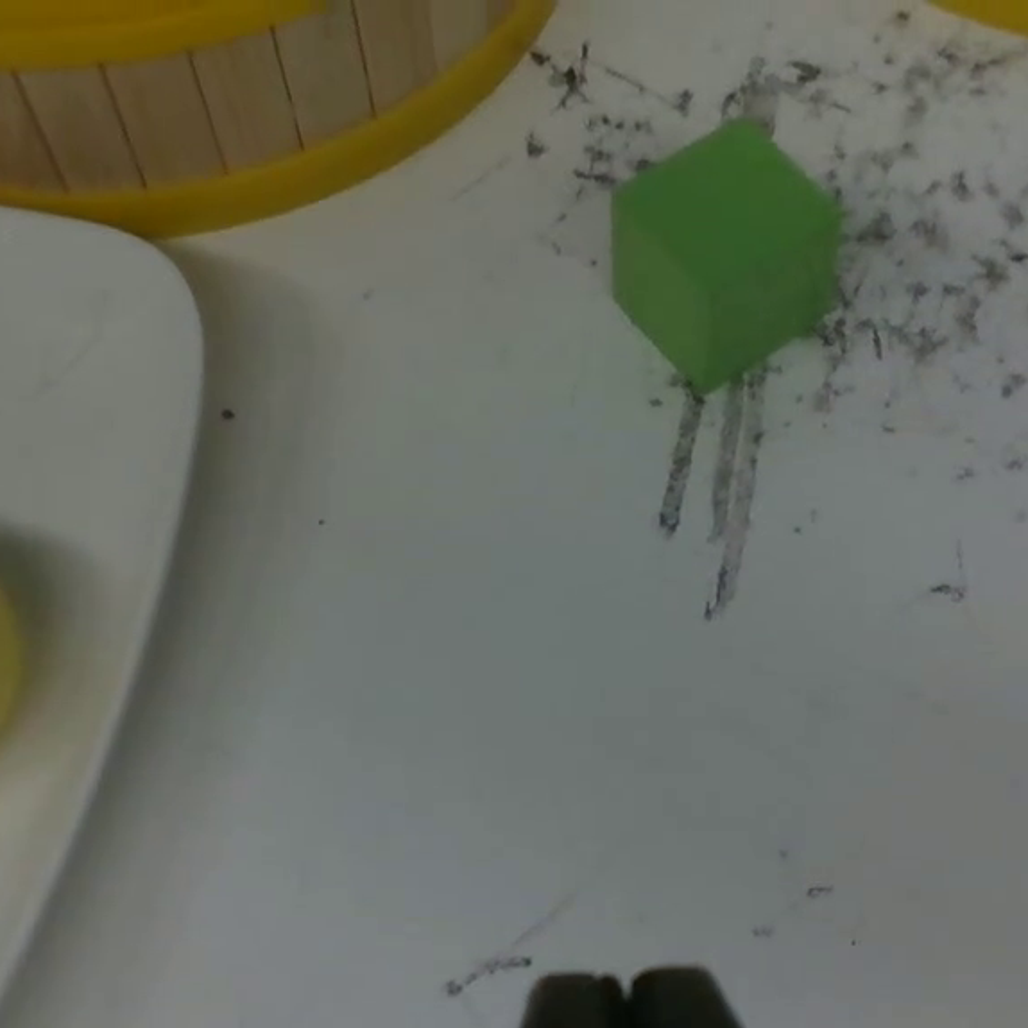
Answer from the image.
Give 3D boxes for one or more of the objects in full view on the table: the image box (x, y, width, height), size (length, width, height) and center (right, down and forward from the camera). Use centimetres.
green cube: [613, 120, 229, 272], [3.7, 3.7, 3.4], [4.3, -5.0, 34.5] cm

